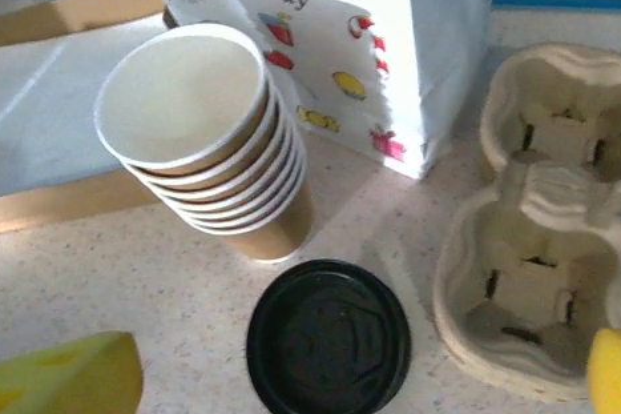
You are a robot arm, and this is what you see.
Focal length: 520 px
On a mirror-reversed display of this view, which side of the carrier near (x=555, y=237) would the lids near (x=327, y=344) show up on, left or right?
Answer:
right
Were the photo reflected across its vertical midline, where would the carrier near (x=555, y=237) end up, left or right?
Answer:
left
